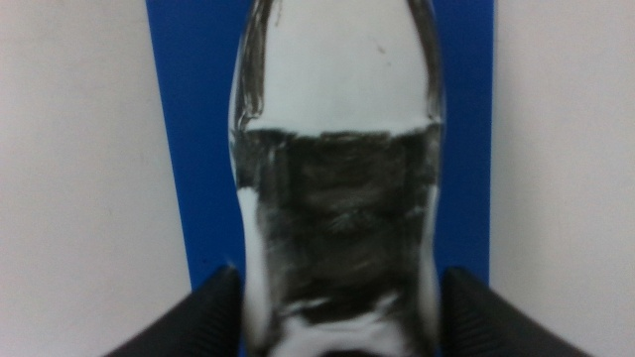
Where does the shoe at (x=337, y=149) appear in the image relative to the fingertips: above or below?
above
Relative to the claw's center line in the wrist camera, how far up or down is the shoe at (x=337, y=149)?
up by 47 millimetres
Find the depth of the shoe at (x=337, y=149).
88 millimetres
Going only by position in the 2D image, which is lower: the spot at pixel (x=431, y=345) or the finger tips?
the spot at pixel (x=431, y=345)
